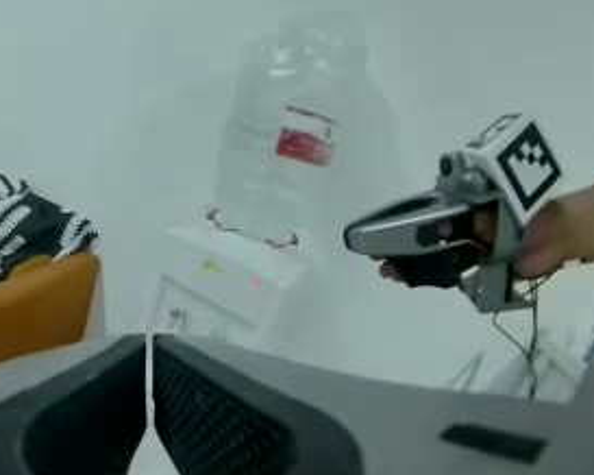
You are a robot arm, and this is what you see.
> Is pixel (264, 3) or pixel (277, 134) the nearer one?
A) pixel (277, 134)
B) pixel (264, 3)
A)
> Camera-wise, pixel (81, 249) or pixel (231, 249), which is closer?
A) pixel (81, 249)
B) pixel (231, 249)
B)
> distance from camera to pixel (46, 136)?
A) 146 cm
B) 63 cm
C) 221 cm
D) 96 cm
D)
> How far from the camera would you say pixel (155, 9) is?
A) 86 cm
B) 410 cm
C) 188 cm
A)
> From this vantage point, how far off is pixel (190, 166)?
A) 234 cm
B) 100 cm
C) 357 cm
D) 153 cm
B)
